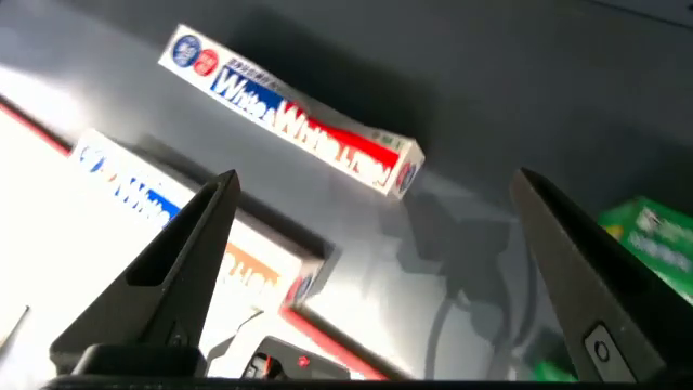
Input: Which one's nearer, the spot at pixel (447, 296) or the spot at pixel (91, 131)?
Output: The spot at pixel (447, 296).
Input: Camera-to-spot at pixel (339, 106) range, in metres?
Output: Around 0.281 m.
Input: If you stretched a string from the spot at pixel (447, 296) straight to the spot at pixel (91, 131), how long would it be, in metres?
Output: About 0.297 m apart.
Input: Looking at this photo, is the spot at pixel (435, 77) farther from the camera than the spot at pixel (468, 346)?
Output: yes
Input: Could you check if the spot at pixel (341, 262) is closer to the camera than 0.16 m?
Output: no
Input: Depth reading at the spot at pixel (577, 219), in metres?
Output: Looks like 0.093 m.
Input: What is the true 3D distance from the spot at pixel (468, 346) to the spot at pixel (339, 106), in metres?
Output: Approximately 0.196 m.
